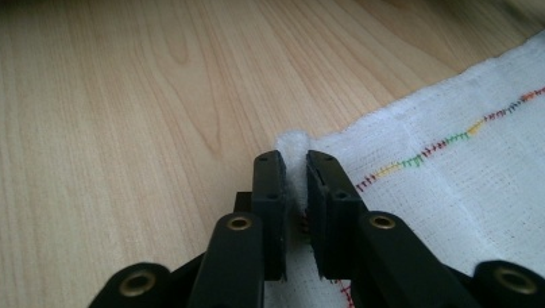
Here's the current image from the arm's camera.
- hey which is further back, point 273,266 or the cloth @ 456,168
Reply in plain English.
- The more distant is the cloth @ 456,168.
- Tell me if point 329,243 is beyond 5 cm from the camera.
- yep
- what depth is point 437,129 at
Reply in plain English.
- Its depth is about 12.3 cm.
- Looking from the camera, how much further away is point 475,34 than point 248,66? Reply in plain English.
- Depth difference is 2.8 cm.
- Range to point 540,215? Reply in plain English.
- Its depth is about 10.3 cm.
